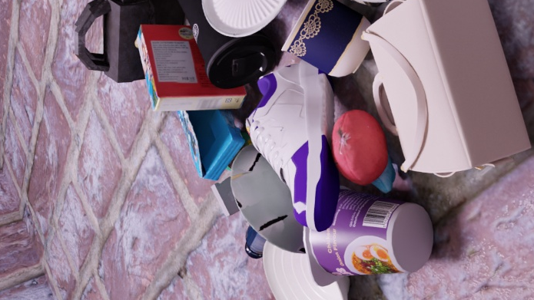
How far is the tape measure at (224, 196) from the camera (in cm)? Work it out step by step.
Edge pixels: (220, 180), (236, 213)
Real size ≈ 6.2 cm
Size in pixels = √((236 − 220)² + (213 − 180)²) = 37 px
Focal length ≈ 710 px
Depth = focal length × real size / size in pixels = 710 × 6.2 / 37 = 119.0 cm
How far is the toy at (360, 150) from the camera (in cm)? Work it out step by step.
Edge pixels: (356, 109), (381, 191)
Real size ≈ 10.2 cm
Size in pixels = √((381 − 356)² + (191 − 109)²) = 86 px
Depth = focal length × real size / size in pixels = 710 × 10.2 / 86 = 84.2 cm
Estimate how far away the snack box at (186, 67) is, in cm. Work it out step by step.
Edge pixels: (146, 87), (244, 87)
Real size ≈ 15.2 cm
Size in pixels = 244 − 146 = 98 px
Depth = focal length × real size / size in pixels = 710 × 15.2 / 98 = 110.1 cm
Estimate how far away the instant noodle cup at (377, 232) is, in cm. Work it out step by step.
Edge pixels: (304, 233), (433, 233)
Real size ≈ 16.1 cm
Size in pixels = 433 − 304 = 129 px
Depth = focal length × real size / size in pixels = 710 × 16.1 / 129 = 88.6 cm
